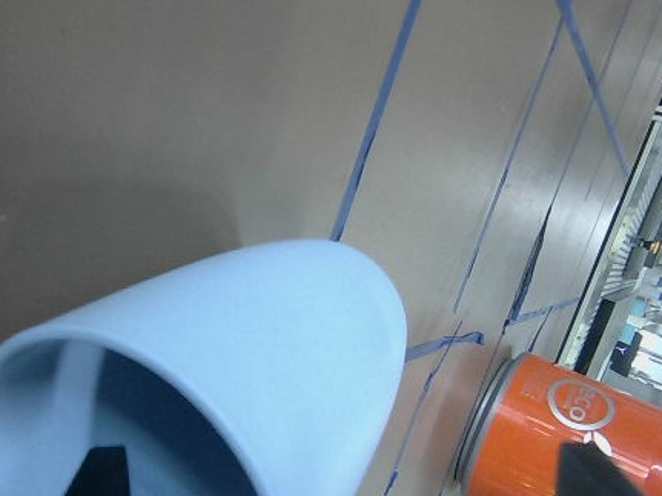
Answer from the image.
Query: How far does the camera sit from the spot at (22, 102)?
Result: That's 13.6cm.
Query: The spot at (148, 378) closer than 8cm to the lens?
Result: Nope
Query: Give me the depth of the spot at (261, 14).
Result: It's roughly 19.4cm from the lens.
